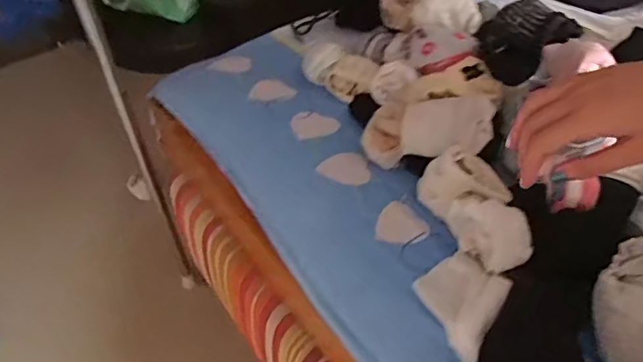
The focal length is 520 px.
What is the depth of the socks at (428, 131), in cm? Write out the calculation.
Edge pixels: (360, 138), (494, 114)
Actual size ≈ 15.4 cm
Size in pixels = √((494 − 360)² + (138 − 114)²) = 136 px
Distance from the camera = focal length × actual size / size in pixels = 520 × 15.4 / 136 = 58.9 cm
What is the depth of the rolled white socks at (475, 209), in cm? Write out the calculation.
Edge pixels: (435, 158), (522, 265)
Actual size ≈ 13.9 cm
Size in pixels = √((522 − 435)² + (265 − 158)²) = 138 px
Distance from the camera = focal length × actual size / size in pixels = 520 × 13.9 / 138 = 52.4 cm
